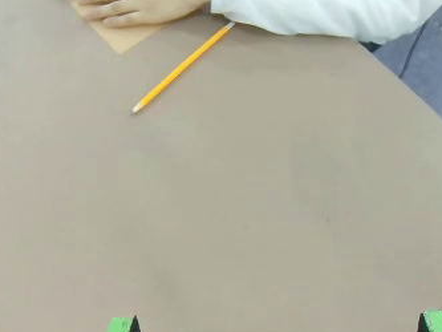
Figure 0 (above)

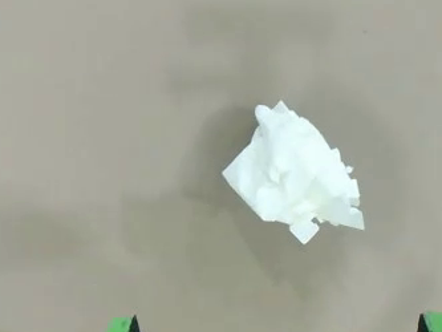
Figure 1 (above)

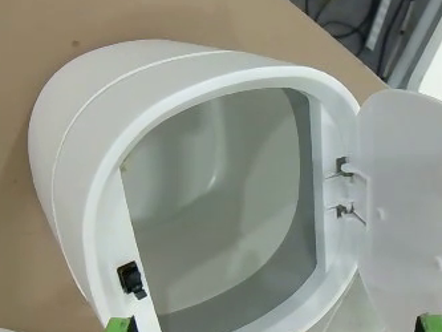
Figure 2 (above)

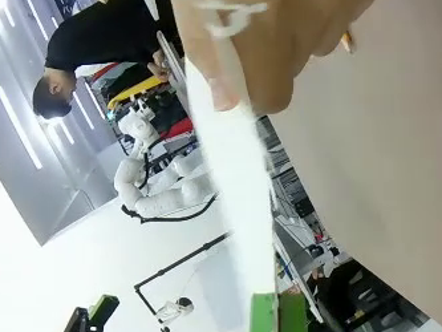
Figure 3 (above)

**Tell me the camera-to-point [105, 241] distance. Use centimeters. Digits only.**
354.8

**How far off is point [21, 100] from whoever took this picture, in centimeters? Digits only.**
451.2

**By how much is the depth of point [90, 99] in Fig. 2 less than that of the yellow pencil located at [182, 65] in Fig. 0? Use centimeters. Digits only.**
39.2

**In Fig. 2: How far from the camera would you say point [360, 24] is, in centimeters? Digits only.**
154.8

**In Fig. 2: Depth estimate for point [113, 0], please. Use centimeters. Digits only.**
26.6

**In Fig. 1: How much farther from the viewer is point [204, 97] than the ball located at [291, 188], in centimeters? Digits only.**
3.8

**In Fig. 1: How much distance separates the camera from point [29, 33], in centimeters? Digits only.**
26.0

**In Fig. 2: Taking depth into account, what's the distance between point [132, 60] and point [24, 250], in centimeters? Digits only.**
14.8

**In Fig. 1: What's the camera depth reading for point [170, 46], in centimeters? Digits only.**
25.7

